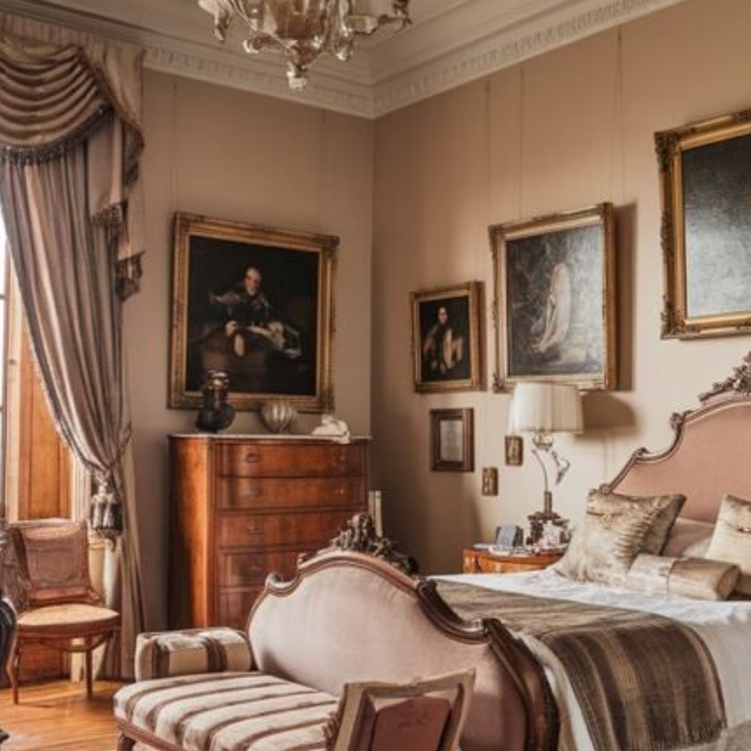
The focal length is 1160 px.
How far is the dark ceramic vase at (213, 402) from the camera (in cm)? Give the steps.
Edge pixels: (224, 372), (209, 435)
Actual size ~ 38.2 cm
Size in the image = sqrt((224 - 209)**2 + (435 - 372)**2) = 65 px
Depth = focal length * actual size / size in the image = 1160 * 38.2 / 65 = 681.7 cm
